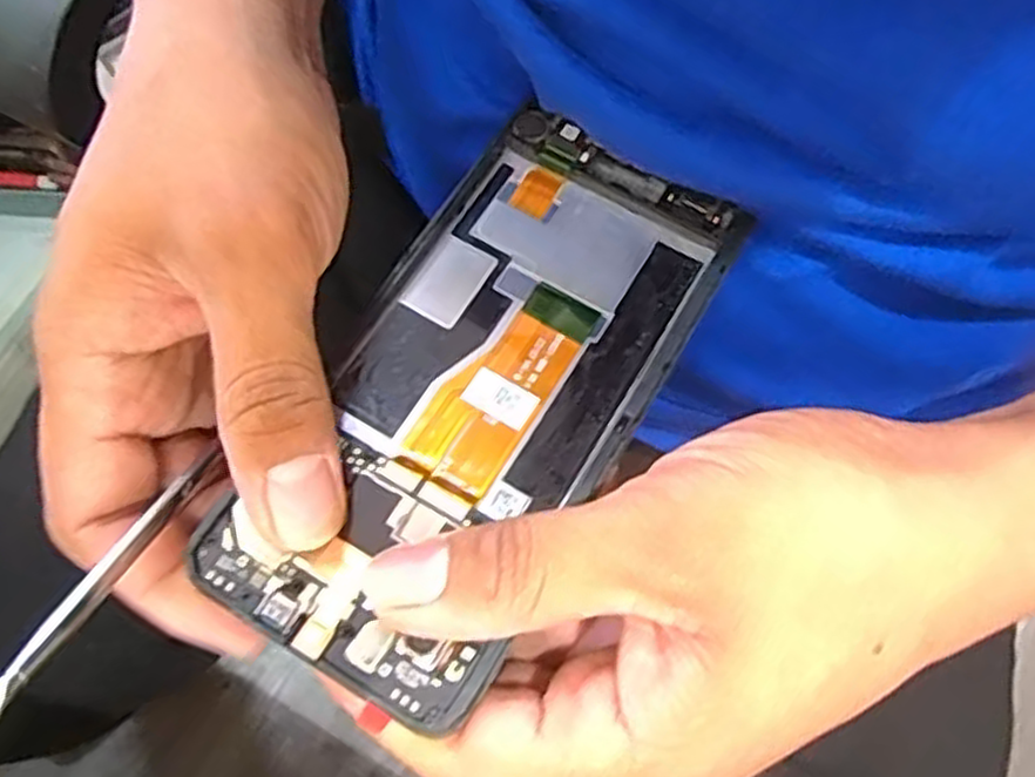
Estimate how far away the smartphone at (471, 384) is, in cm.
20.8
